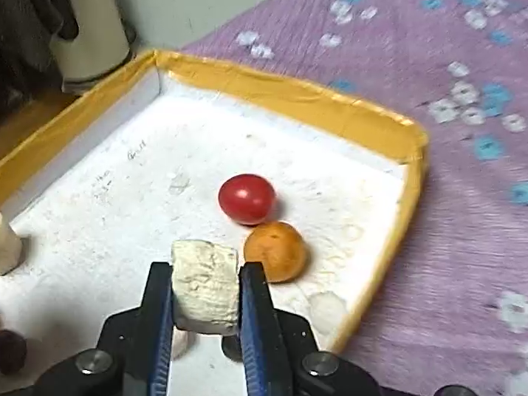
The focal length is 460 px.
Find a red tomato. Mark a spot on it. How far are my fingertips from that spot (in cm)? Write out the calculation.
Where the fingertips would meet: pixel (205, 288), depth ≈ 12.9 cm
Red tomato: pixel (246, 197), depth ≈ 24.5 cm
Ahead = object depth - fingertip depth = 24.5 - 12.9 = 11.6 cm
Right of the fingertips ≈ 2.3 cm
Down from the fingertips ≈ -1.8 cm
Total distance = √(ahead² + right² + down²) = √(11.6² + 2.3² + (-1.8)²) = 12.0 cm
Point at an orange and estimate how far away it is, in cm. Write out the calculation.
Location: (275, 244)
Edge pixels: (253, 229), (301, 272)
Size in the image = √((301 - 253)² + (272 - 229)²) = 64 px
Actual size ≈ 3.2 cm
Distance = focal length × actual size / size in the image = 460 × 3.2 / 64 = 23.0 cm
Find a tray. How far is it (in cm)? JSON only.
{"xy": [123, 177], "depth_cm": 30.5}
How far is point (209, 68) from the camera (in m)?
0.33
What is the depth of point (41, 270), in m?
0.26
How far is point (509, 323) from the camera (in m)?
0.18
